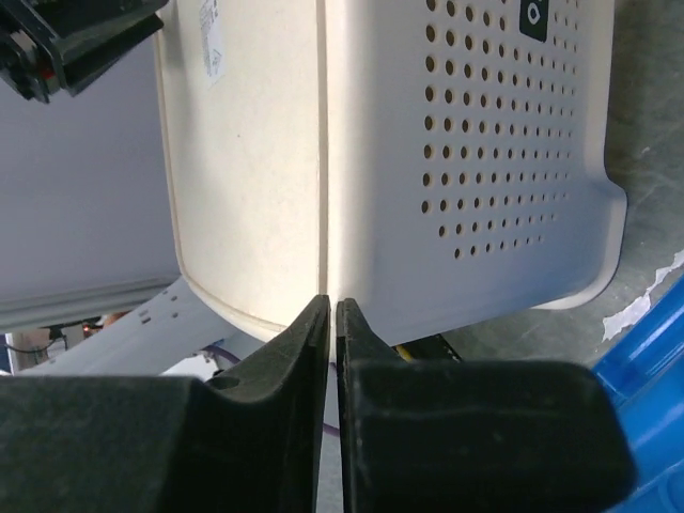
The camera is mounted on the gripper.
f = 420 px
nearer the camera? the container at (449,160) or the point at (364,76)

In this photo, of the container at (449,160) and the point at (364,76), the one closer to the camera is the point at (364,76).

